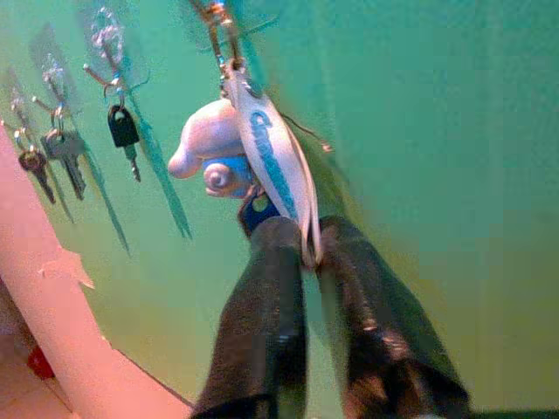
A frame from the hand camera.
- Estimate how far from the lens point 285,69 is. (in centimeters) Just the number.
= 12.1
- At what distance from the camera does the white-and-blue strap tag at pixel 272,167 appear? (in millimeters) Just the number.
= 108
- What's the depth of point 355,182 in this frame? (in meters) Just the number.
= 0.124
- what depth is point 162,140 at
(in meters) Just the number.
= 0.190
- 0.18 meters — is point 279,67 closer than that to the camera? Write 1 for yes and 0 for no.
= 1
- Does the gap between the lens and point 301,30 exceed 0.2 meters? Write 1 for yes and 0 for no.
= 0
